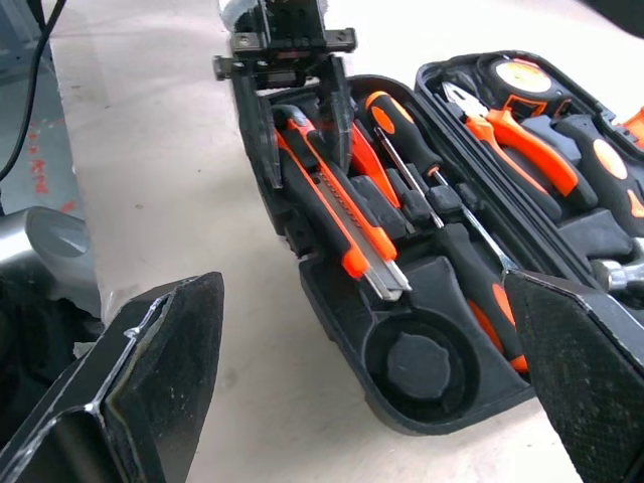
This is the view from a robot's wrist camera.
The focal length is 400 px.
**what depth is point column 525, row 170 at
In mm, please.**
Close to 282 mm.

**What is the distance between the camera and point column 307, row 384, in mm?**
About 207 mm from the camera.

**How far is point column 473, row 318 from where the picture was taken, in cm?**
Around 21.1 cm.

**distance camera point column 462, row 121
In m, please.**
Estimated at 0.295 m.

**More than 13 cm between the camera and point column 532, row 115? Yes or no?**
Yes.

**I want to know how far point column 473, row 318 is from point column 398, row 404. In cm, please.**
~6.1 cm

